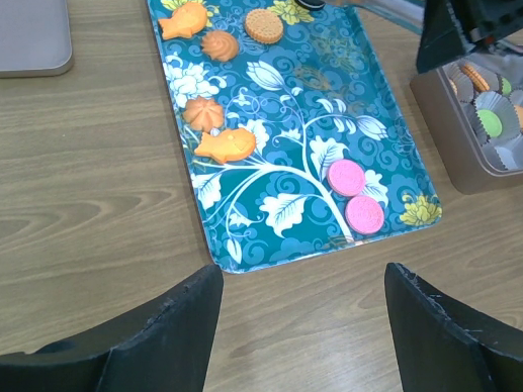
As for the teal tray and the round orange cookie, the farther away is the round orange cookie.
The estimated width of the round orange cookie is 0.05 meters.
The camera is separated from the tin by 0.46 meters.
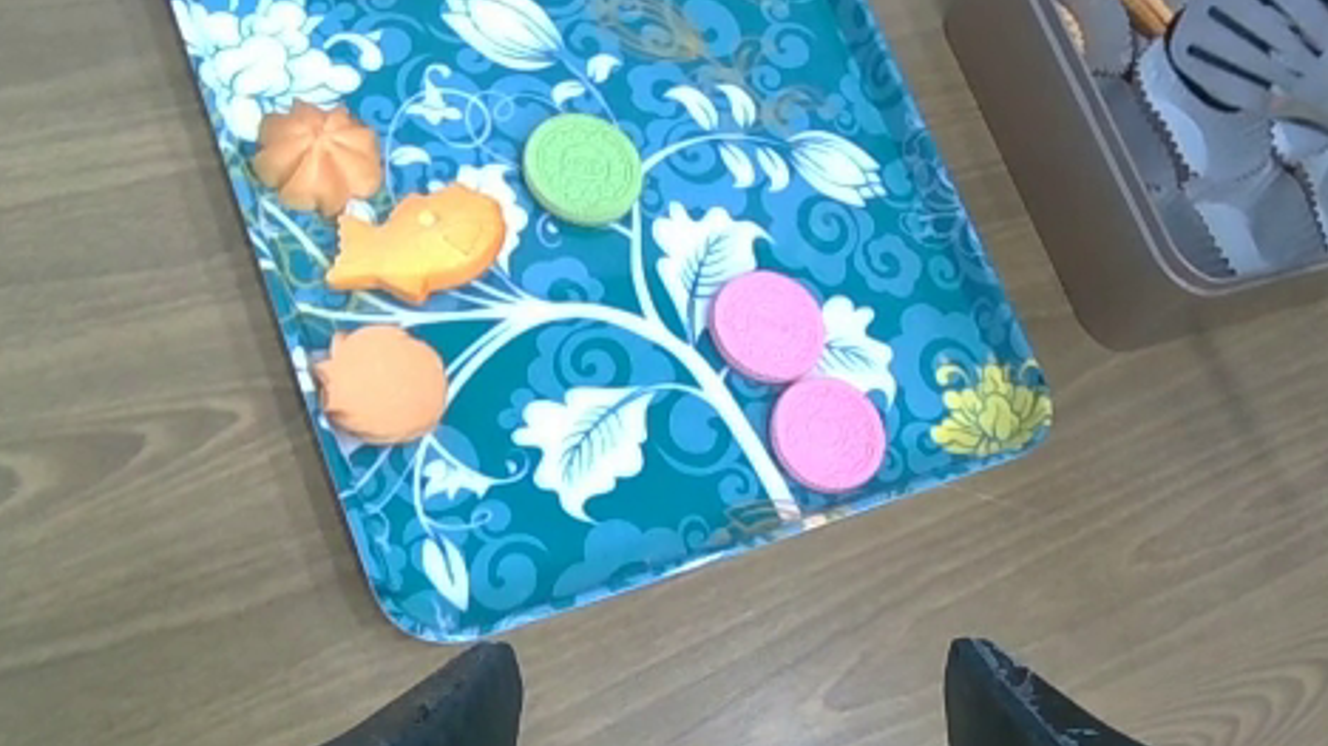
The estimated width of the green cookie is 0.04 meters.
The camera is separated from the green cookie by 0.40 meters.
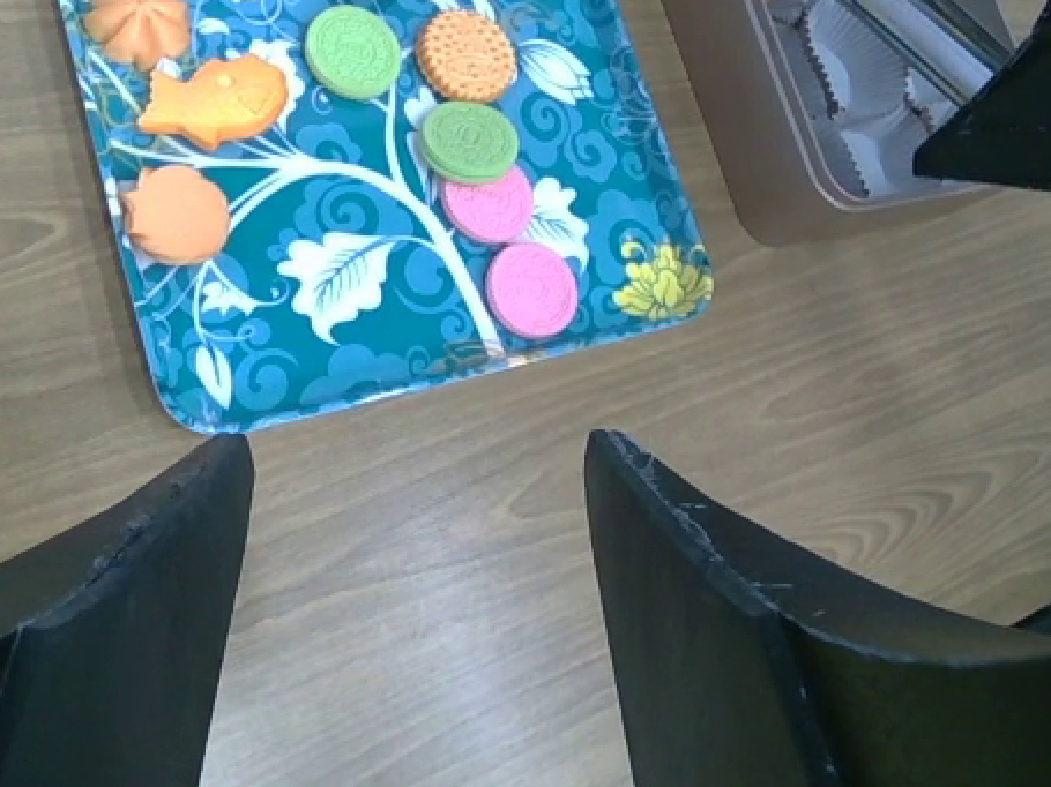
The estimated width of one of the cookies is 0.04 meters.
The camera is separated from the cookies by 0.40 meters.
